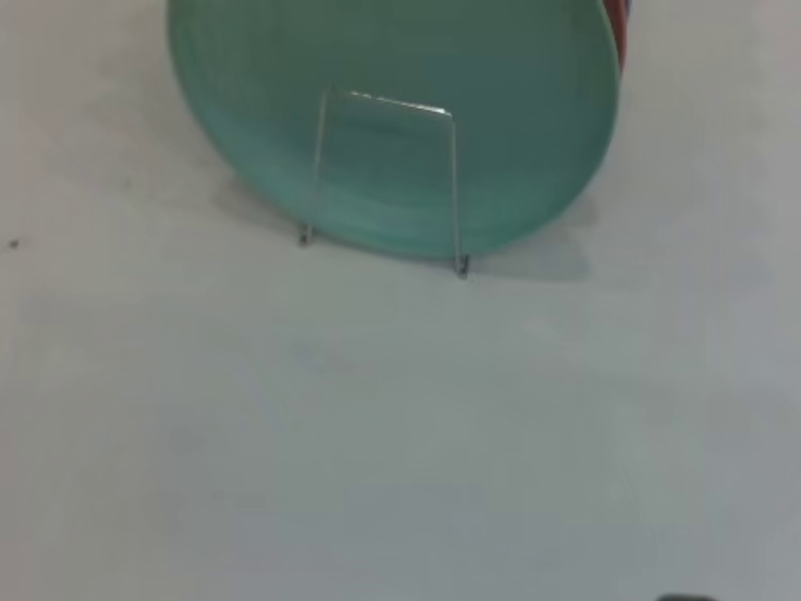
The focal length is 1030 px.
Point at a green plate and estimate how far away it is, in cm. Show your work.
Pixel: (400, 36)
Endpoints: (209, 137), (610, 137)
Span in the image = 610 − 209 = 401 px
Physical span ≈ 19.7 cm
Depth = focal length × physical span ÷ span in the image = 1030 × 19.7 ÷ 401 = 50.6 cm
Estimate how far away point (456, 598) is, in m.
0.449
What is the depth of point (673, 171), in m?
0.591
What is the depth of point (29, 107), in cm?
57.1
